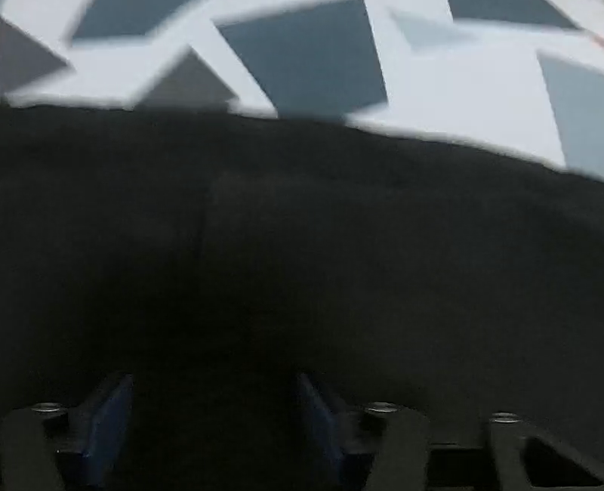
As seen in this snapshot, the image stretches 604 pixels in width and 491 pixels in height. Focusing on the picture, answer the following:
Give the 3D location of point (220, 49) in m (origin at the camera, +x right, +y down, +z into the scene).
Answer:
(-0.047, -0.118, 0.323)

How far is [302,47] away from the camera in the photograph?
0.33 meters

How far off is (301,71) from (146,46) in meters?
0.10

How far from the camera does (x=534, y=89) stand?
31.5 centimetres

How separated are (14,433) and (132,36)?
31.0 cm

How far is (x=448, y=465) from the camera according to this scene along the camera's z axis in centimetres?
8.3

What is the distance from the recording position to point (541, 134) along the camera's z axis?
0.29 metres

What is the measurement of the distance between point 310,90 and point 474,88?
0.10 meters

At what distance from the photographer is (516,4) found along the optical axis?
381 millimetres

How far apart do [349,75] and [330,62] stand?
0.054ft

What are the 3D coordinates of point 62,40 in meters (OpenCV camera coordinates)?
(-0.154, -0.136, 0.330)

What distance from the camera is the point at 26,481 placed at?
6.5cm

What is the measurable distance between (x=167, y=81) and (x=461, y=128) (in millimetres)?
163

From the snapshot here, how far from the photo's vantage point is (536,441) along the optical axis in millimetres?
82

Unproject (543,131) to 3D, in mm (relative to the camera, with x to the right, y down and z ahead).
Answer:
(136, -62, 291)

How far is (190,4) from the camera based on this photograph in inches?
14.10

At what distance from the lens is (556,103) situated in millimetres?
307

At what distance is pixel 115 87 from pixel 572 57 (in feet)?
0.98
